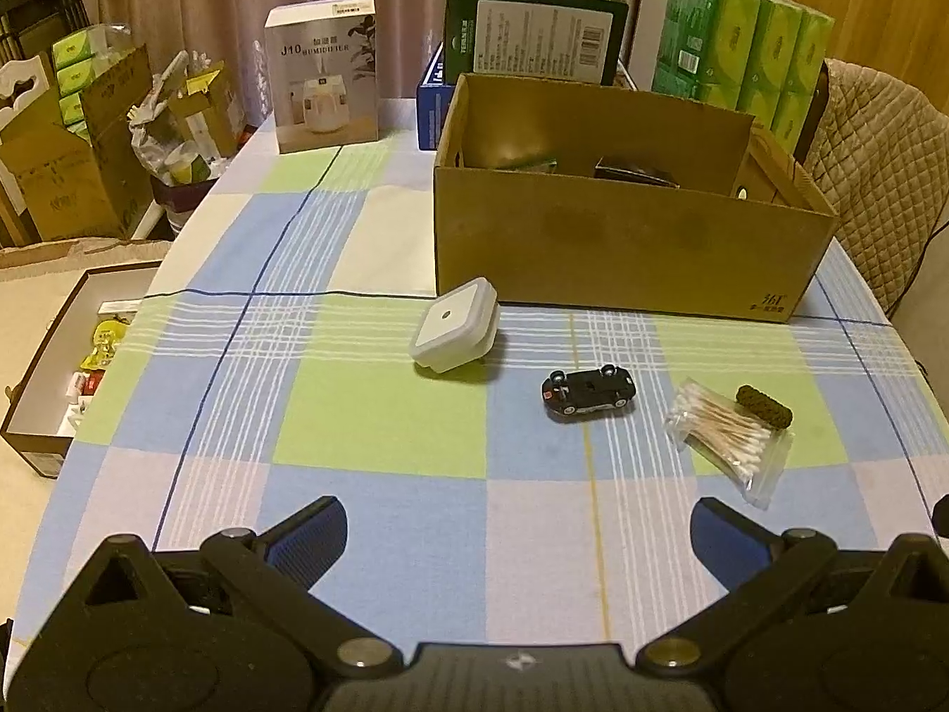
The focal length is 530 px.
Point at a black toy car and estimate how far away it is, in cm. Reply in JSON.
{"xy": [588, 390], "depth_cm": 36.7}
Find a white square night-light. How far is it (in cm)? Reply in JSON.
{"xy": [455, 333], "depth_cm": 35.3}
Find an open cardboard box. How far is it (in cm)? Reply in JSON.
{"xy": [624, 258], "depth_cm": 40.6}
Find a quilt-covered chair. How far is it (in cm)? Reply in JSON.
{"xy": [878, 161], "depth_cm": 72.5}
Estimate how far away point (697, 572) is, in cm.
30.2
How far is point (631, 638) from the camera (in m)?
0.272
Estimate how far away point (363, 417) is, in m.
0.356
